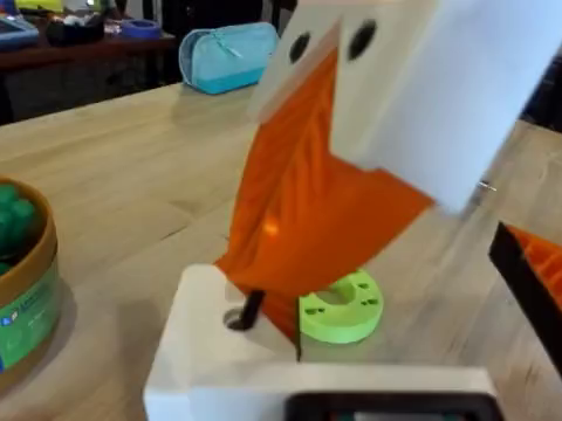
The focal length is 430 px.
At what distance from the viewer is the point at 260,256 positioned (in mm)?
140

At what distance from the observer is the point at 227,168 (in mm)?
544

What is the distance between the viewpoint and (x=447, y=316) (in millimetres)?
377

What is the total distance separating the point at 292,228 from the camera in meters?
0.13

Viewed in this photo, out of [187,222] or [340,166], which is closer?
[340,166]

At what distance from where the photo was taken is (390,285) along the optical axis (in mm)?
401

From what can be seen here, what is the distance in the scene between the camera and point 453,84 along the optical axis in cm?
10.1

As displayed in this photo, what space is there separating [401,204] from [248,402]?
6.3 centimetres

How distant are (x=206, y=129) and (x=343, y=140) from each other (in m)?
0.55

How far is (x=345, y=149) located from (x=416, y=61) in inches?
1.00

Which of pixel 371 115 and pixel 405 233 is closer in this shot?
pixel 371 115

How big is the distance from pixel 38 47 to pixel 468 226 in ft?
4.07

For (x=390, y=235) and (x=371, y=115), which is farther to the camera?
(x=390, y=235)

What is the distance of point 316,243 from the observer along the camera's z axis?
0.13m

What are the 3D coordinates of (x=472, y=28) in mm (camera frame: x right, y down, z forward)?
(45, -42, 98)

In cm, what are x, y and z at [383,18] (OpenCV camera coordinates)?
(2.6, -4.9, 10.8)

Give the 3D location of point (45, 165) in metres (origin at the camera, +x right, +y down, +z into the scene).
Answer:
(-0.270, -0.052, 0.499)

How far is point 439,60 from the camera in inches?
3.86

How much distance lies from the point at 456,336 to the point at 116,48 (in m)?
1.35

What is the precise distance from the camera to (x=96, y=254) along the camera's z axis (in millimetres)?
390

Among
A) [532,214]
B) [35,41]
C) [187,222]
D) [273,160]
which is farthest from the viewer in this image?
[35,41]

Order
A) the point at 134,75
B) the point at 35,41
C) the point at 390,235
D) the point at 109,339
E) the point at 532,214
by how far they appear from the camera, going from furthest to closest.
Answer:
the point at 134,75
the point at 35,41
the point at 532,214
the point at 109,339
the point at 390,235

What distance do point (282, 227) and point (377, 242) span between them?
0.03m
